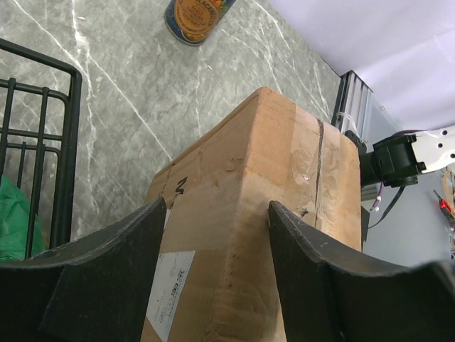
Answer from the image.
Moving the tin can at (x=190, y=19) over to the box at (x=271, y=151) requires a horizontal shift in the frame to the right.
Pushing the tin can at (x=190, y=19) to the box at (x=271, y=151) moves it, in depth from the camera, closer
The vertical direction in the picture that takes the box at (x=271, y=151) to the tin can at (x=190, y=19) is up.
